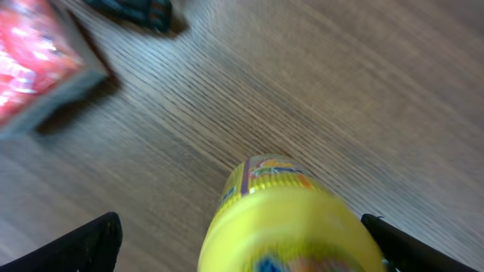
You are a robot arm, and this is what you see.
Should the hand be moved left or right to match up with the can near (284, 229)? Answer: right
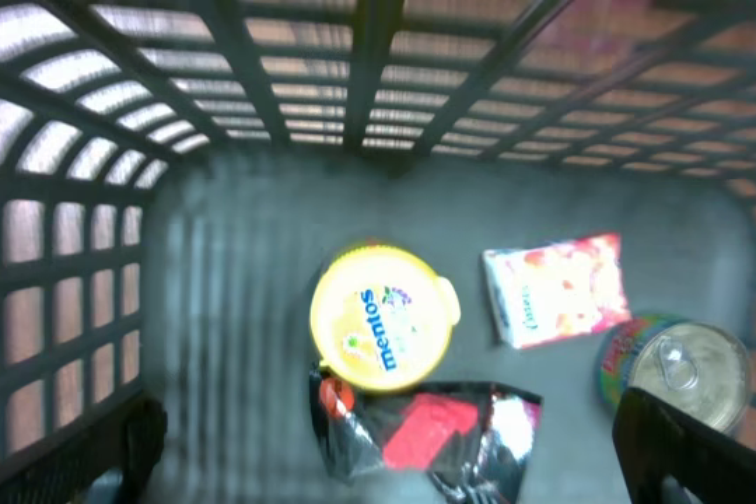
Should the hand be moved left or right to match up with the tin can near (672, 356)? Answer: right
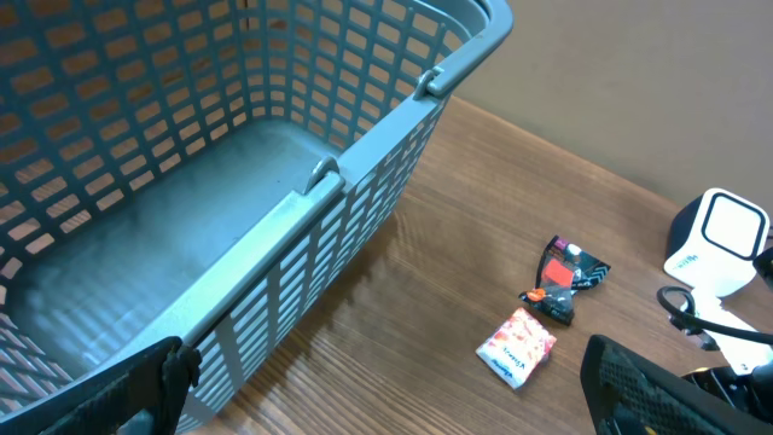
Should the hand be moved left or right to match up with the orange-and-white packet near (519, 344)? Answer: right
